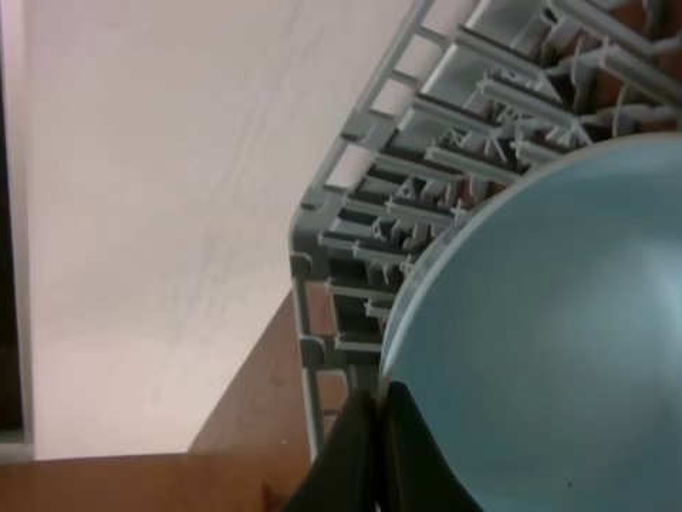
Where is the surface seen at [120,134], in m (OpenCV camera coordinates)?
(-0.224, -0.124, 0.478)

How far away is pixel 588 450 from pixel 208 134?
1.487 feet

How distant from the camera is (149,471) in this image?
1.266 m

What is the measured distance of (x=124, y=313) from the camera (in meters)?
0.725

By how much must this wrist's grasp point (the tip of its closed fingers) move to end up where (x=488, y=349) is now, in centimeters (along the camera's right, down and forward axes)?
(3.9, -0.7, 3.9)

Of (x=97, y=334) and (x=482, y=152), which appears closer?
(x=482, y=152)

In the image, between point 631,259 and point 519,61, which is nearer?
point 631,259

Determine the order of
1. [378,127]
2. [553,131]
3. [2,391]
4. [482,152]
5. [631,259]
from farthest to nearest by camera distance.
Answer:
[2,391] > [378,127] > [482,152] > [553,131] > [631,259]

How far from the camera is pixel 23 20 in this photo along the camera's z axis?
1.269ft

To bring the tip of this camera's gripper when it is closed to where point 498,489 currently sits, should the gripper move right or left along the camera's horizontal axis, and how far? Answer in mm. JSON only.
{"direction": "right", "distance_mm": 41}

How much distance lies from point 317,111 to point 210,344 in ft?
1.680

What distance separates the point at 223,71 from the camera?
0.439 m

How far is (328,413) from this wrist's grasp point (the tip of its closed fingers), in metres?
0.305

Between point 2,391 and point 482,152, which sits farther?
point 2,391

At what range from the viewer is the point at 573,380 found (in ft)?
0.455

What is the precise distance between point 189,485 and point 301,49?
1189mm

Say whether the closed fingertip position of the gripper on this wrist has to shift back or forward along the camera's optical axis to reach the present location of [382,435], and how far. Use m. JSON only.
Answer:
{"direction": "back", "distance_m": 0.022}

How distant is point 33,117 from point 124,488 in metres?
1.099

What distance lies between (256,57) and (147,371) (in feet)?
2.197

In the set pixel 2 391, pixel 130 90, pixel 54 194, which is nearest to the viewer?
pixel 130 90

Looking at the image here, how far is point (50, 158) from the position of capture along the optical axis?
1.608ft

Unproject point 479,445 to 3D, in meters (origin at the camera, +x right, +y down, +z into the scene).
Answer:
(0.041, 0.056, 0.134)

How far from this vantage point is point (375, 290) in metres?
0.466

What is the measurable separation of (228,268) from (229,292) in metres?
0.062

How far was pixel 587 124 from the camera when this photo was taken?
10.81 inches

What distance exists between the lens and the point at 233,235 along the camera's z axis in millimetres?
613

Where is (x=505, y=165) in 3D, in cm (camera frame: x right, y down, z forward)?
(12.1, -6.6, 33.2)
